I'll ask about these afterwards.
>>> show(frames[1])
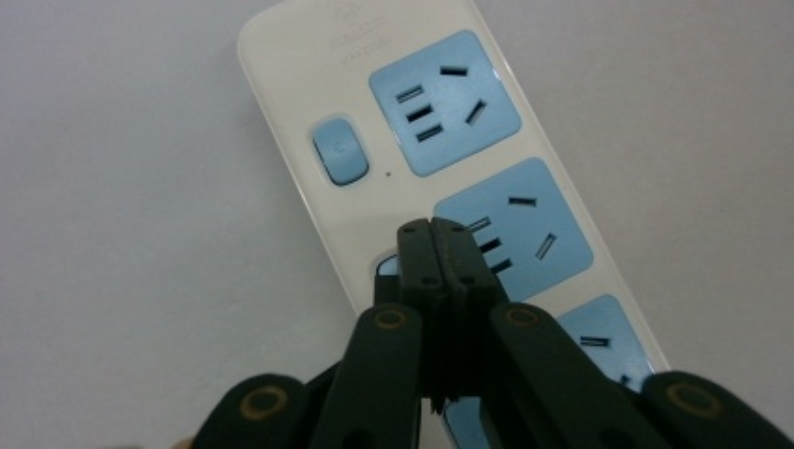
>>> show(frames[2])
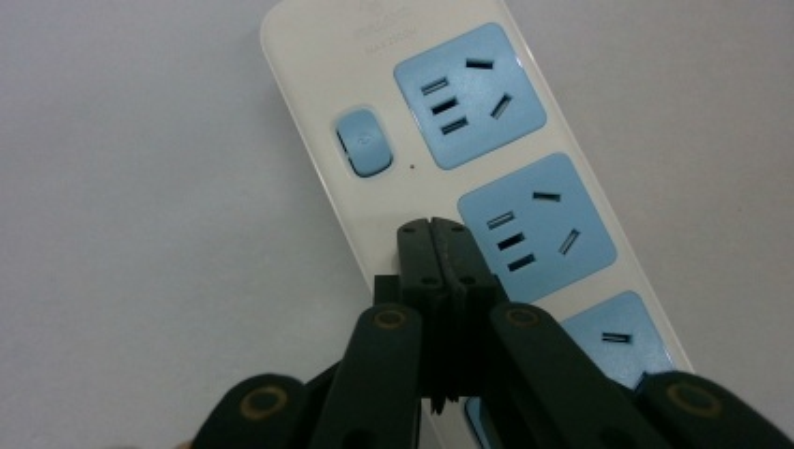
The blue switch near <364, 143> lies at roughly 11.4 cm from the camera.
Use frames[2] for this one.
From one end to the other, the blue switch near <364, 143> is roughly 1.8 cm.
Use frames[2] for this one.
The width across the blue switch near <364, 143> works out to 1.2 cm.
